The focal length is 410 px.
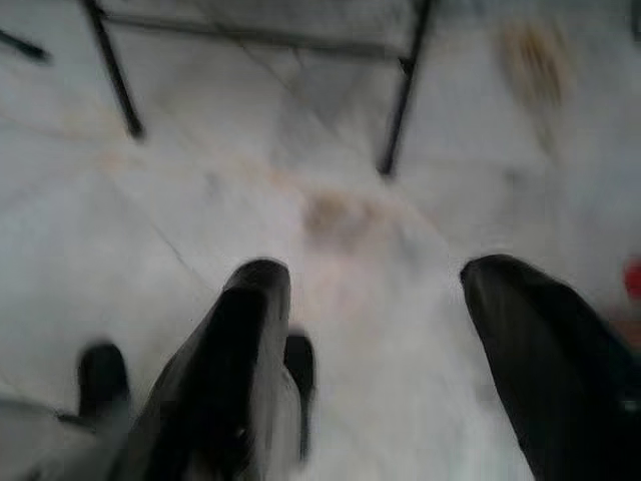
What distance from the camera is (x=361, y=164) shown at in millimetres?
674

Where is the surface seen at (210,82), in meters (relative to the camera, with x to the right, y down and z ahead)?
(-0.196, -0.272, 0.714)

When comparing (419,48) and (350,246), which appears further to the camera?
(350,246)

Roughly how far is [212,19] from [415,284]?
617 millimetres

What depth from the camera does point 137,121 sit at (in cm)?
67.1

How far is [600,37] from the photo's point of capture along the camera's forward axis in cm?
78.2

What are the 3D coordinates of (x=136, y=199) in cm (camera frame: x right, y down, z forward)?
(-30.7, -5.9, 66.8)

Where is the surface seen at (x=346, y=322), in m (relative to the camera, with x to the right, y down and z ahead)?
(0.040, 0.138, 0.639)

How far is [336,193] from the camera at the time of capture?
0.67 meters

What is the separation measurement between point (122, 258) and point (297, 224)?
0.29 m

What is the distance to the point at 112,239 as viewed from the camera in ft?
2.16

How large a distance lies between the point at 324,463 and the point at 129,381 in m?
0.33

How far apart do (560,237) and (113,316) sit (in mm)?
742

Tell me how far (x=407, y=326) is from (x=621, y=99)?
60.6 centimetres

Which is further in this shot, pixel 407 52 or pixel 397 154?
pixel 397 154

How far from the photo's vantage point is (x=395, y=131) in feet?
1.97

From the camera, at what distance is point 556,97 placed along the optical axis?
74.1 centimetres

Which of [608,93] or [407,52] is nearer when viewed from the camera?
[407,52]

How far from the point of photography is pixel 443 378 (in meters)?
0.62

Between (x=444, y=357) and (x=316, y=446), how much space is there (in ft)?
0.79

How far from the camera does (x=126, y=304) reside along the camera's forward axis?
64.7 cm
